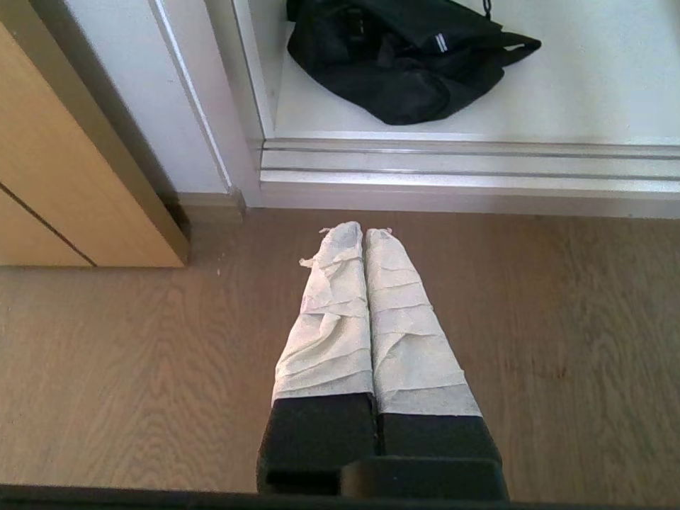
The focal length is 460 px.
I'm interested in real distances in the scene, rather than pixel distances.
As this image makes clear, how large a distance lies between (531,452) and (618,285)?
1.026 feet

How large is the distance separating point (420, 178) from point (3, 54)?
22.95 inches

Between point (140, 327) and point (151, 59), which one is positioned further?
point (140, 327)

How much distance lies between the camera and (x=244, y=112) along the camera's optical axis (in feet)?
2.136

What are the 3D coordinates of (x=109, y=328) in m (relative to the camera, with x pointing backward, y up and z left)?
(-0.739, -0.123, 0.385)

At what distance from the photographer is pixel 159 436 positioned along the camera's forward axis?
66.9 centimetres

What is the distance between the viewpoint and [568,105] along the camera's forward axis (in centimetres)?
82.6

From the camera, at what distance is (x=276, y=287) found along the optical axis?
0.767 m

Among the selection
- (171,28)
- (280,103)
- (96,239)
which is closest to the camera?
(171,28)

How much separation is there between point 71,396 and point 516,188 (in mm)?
787

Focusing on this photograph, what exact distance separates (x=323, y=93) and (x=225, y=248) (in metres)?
0.335

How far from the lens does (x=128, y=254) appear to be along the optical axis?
2.328ft

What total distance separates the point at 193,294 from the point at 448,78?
1.834 ft

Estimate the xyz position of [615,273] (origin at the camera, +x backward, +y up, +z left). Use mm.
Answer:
(-774, -31, -451)

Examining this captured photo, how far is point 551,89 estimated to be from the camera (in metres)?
0.841

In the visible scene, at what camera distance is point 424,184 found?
0.769 meters

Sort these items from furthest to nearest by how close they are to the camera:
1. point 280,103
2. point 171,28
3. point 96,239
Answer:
point 280,103 → point 96,239 → point 171,28

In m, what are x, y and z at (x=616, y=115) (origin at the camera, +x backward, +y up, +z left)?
(-0.816, 0.240, -0.476)

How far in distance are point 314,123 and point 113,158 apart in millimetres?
399

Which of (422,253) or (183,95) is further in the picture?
(422,253)

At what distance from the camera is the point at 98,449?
2.175ft

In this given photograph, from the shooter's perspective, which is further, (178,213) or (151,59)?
(178,213)

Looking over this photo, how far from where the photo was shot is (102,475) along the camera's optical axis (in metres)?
0.648
